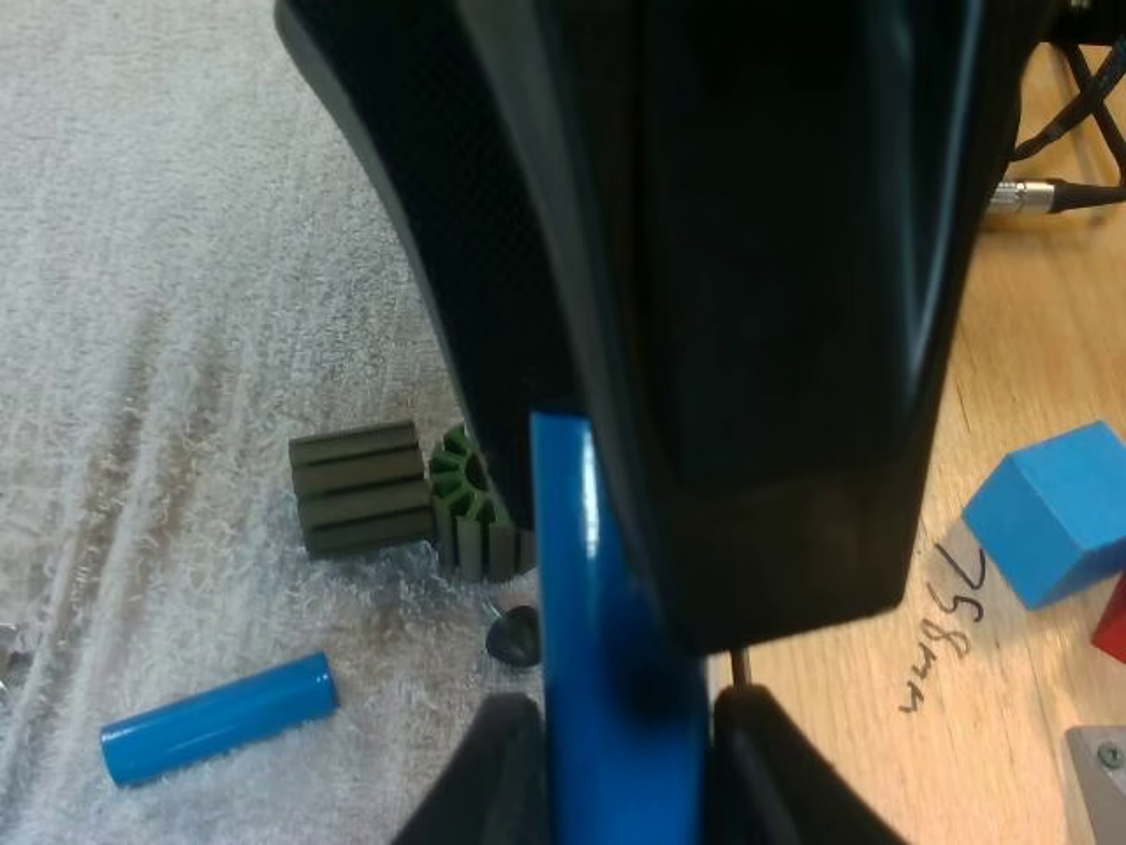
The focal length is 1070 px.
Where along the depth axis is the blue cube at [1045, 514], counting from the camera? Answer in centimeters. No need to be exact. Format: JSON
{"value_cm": 34}
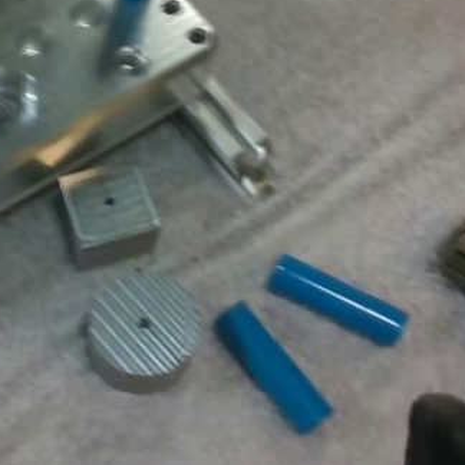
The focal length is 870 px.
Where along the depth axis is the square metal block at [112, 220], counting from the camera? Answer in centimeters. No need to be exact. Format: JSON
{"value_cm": 41}
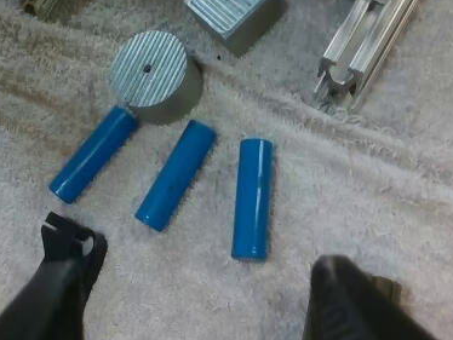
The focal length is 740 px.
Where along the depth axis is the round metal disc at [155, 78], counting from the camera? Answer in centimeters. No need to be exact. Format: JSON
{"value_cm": 42}
